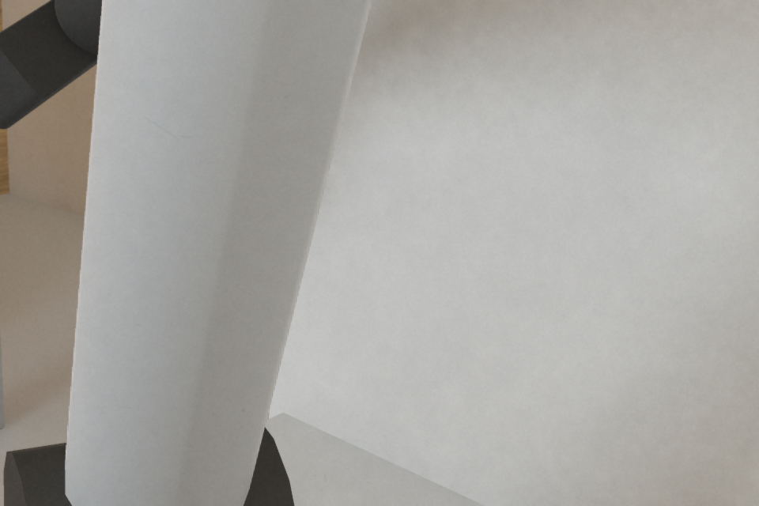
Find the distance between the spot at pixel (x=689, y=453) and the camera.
From the viewpoint of this photo, the spot at pixel (x=689, y=453) is 50.9 cm away.
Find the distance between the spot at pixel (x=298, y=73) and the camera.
From the viewpoint of this photo, the spot at pixel (x=298, y=73) is 21.7 cm away.
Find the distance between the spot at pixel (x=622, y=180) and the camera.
From the viewpoint of this photo, the spot at pixel (x=622, y=180) is 50.2 cm away.
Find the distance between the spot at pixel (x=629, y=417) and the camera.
From the viewpoint of this photo, the spot at pixel (x=629, y=417) is 52.5 cm away.
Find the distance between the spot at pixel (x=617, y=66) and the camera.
From the viewpoint of this photo, the spot at pixel (x=617, y=66) is 49.1 cm away.
